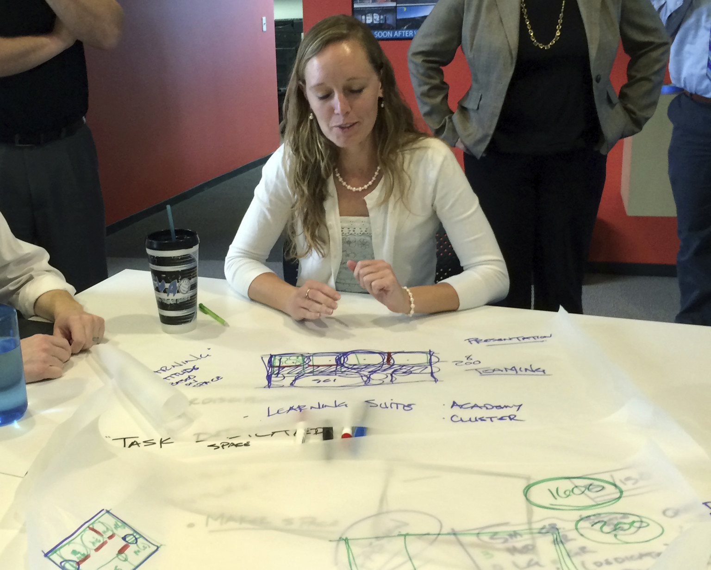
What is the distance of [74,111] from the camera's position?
6.27ft

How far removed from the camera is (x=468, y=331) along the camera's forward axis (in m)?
1.12

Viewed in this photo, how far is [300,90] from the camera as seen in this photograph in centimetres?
144

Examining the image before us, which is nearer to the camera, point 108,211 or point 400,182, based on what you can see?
point 400,182

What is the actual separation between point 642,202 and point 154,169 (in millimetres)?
3266

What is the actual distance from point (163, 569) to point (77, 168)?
5.29 ft

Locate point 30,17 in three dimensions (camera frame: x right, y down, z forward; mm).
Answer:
(-871, -717, 1758)

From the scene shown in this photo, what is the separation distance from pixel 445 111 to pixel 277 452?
1491 millimetres

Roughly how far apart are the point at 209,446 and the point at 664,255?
9.90 feet

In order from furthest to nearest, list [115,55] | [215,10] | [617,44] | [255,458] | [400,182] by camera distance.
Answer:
[215,10] > [115,55] > [617,44] > [400,182] > [255,458]

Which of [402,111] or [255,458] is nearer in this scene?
[255,458]

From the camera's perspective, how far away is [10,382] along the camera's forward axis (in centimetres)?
83

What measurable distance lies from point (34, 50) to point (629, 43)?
1.66 meters

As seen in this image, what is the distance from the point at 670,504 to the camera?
26.0 inches

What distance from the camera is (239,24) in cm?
585

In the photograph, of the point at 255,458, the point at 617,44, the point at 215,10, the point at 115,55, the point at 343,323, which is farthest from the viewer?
the point at 215,10

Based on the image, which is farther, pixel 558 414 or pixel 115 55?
pixel 115 55

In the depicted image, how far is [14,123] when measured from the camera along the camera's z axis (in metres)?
1.81

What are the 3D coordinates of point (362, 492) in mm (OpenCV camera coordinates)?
(7, 219, 691)

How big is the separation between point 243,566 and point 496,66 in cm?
150

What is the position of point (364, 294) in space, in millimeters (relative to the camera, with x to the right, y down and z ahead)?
(17, 20, 1307)

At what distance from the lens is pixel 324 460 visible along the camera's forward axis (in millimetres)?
747

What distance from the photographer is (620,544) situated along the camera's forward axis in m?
0.62
